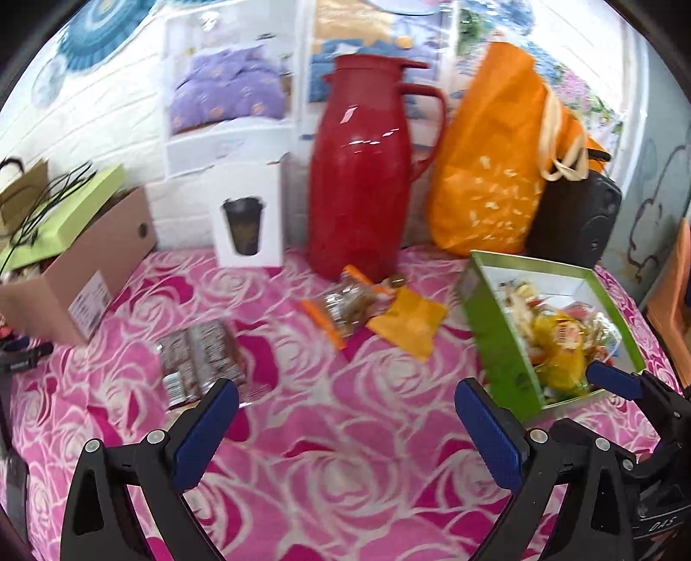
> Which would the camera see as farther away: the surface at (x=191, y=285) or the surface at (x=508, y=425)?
the surface at (x=191, y=285)
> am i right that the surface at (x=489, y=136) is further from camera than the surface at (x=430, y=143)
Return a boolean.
false
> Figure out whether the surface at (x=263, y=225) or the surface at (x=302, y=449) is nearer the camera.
the surface at (x=302, y=449)
